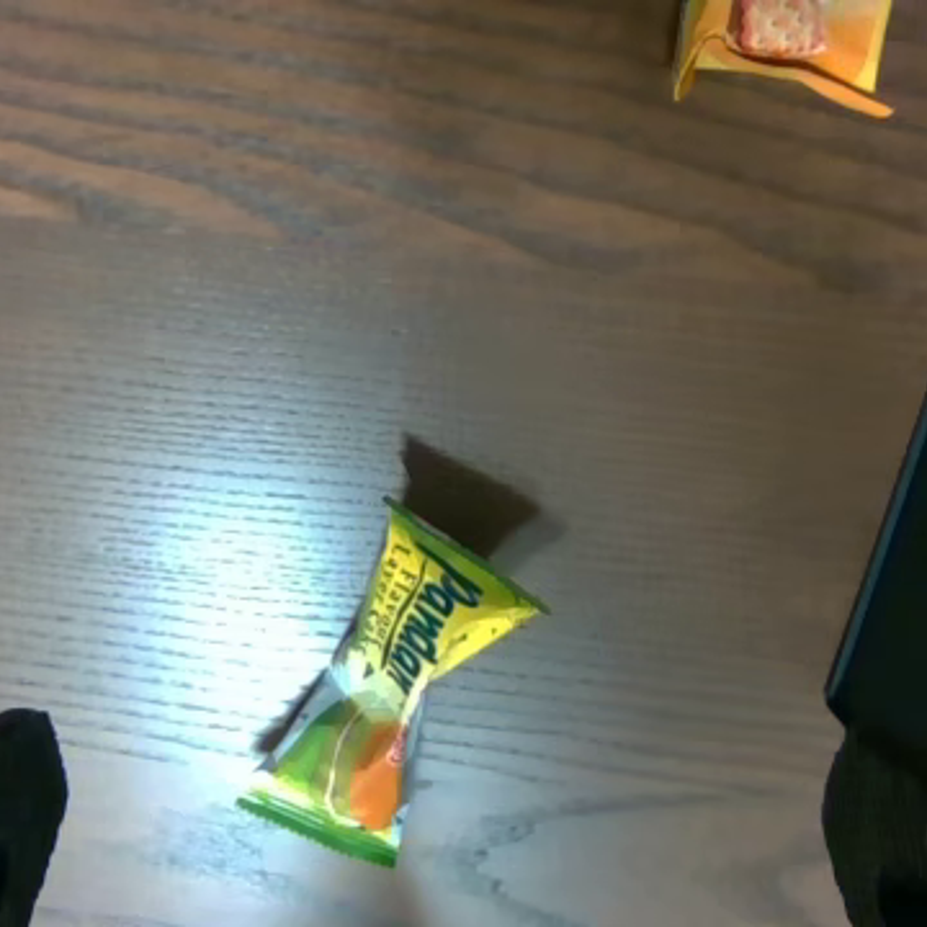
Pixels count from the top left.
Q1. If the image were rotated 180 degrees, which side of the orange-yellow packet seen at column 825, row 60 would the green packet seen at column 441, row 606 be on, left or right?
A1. Right.

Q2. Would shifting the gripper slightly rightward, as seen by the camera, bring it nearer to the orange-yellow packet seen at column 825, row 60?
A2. Yes.

